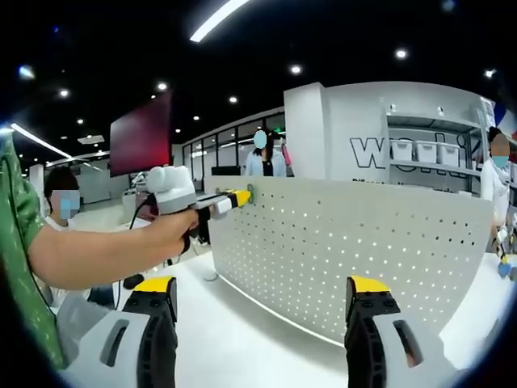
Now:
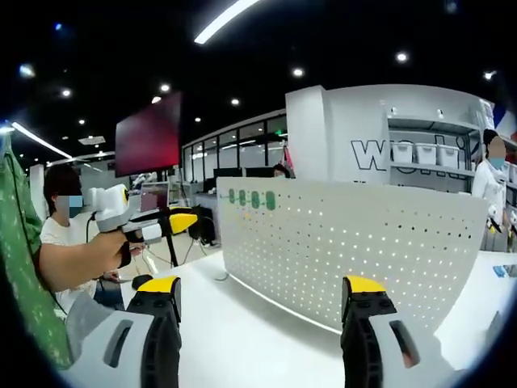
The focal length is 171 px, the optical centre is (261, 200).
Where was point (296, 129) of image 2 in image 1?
[294, 127]
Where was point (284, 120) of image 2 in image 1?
[283, 117]
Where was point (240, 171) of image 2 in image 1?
[238, 170]
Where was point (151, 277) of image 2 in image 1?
[143, 277]
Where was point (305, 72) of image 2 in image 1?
[303, 69]
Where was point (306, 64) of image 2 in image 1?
[304, 61]
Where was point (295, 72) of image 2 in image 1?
[293, 69]
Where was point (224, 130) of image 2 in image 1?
[222, 128]
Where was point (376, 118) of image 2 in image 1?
[375, 115]
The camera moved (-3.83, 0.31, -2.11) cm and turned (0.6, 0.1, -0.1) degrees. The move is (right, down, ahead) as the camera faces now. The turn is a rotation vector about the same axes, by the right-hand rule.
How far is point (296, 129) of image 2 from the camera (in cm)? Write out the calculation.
In image 1: (294, 127)
Lens distortion: too large to triangulate
Estimated depth ≈ 266.2 cm
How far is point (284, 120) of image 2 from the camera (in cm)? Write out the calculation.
In image 1: (283, 117)
Lens distortion: too large to triangulate
Estimated depth ≈ 361.1 cm
